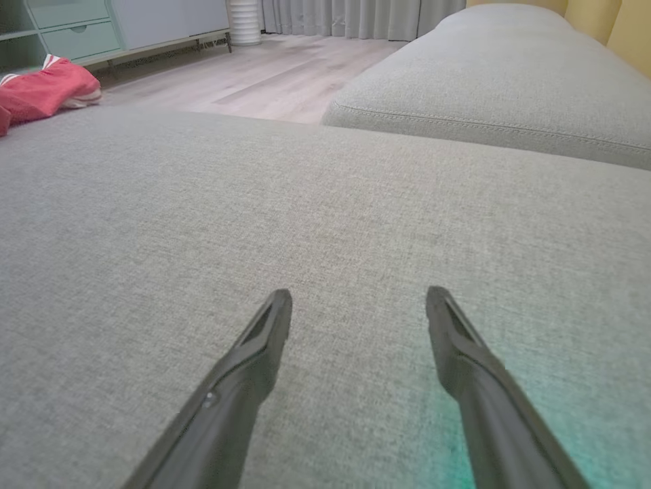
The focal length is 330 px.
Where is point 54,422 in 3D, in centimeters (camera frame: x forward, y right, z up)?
(10.1, -8.2, -5.4)

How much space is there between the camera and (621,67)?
594 millimetres

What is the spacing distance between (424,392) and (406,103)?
474 mm

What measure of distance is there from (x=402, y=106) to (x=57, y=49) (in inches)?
82.26

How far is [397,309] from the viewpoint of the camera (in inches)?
4.81

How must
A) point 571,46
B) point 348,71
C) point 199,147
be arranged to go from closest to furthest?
point 199,147 → point 571,46 → point 348,71

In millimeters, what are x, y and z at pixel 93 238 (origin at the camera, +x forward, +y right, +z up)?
(173, -114, 3)

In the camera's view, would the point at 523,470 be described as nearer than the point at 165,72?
Yes

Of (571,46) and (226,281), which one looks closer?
(226,281)

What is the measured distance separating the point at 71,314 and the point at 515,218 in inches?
8.01

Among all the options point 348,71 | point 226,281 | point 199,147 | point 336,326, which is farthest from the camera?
point 348,71

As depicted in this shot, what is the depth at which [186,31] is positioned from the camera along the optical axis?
8.137 ft

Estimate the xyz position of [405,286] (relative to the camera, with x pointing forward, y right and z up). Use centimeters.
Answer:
(13.1, 3.2, -1.7)

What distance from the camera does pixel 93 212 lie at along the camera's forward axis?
19.2 cm

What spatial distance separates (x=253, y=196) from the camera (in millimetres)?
194

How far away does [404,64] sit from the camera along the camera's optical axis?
23.62 inches

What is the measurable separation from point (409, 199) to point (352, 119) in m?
0.367

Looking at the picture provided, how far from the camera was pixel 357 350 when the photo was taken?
4.33 inches

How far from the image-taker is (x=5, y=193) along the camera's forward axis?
22.1 centimetres

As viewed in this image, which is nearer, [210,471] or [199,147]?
[210,471]

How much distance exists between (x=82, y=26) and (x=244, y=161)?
2300mm

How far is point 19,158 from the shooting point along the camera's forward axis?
27.0 cm

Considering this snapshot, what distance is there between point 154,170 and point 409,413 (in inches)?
8.60
